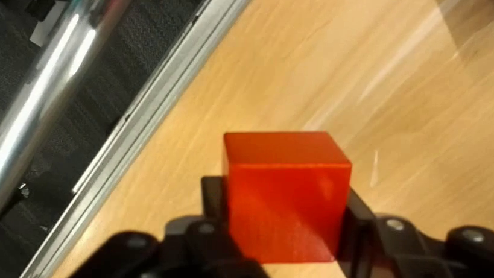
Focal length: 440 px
What does the red block at (286, 210) measure across? 3.9 centimetres.
I'd like the distance from the camera to the red block at (286, 210). 14.1 centimetres.
